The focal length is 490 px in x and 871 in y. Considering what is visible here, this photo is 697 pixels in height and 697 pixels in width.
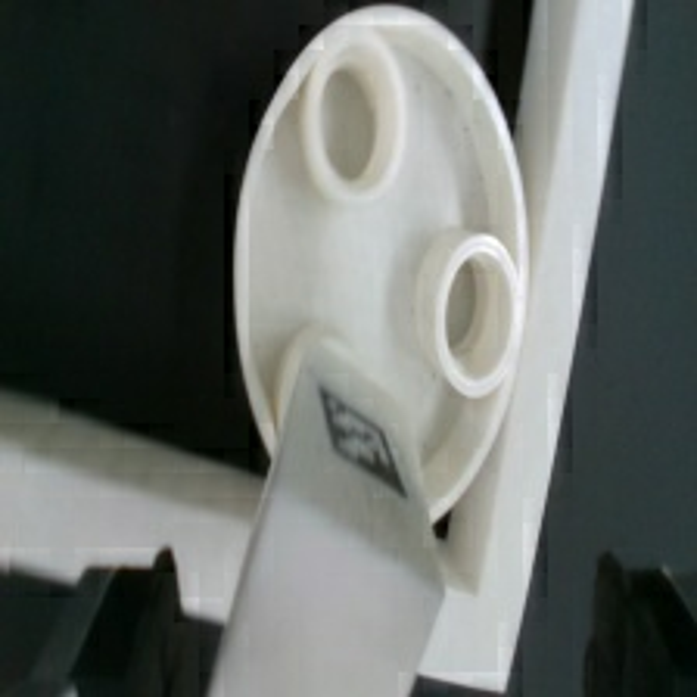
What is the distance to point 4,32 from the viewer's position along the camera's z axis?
0.518ft

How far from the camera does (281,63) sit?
178mm

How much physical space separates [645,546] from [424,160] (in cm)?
15.8

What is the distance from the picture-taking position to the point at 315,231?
178mm

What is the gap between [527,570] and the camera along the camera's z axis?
189 millimetres

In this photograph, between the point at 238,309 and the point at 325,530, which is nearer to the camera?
the point at 325,530

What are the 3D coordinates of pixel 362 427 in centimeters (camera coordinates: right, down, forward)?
(0.2, 1.2, 12.5)

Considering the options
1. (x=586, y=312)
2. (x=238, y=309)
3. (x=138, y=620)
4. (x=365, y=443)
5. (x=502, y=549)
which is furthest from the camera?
(x=586, y=312)

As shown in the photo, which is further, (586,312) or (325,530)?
(586,312)

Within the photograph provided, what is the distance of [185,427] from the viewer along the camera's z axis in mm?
183

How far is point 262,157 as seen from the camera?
0.500 ft

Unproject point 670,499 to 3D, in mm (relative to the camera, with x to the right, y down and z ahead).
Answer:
(153, 42, 238)

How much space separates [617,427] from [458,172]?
0.11 metres

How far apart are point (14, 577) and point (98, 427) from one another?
43 millimetres

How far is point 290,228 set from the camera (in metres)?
0.17

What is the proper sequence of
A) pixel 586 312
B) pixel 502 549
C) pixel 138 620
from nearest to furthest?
pixel 138 620 < pixel 502 549 < pixel 586 312

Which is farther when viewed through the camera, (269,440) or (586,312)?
(586,312)

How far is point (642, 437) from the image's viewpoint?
9.09 inches

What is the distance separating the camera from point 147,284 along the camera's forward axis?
6.89 inches

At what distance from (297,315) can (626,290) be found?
5.86 inches

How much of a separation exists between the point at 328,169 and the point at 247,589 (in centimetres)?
9.5

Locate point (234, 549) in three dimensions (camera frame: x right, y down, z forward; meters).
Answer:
(-0.039, 0.038, 0.162)
